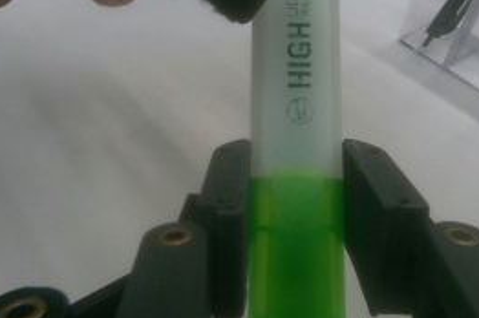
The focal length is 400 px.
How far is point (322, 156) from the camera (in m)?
0.08
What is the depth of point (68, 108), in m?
0.23
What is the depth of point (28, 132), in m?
0.21
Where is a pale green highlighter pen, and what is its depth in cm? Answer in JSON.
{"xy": [297, 264], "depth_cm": 7.7}
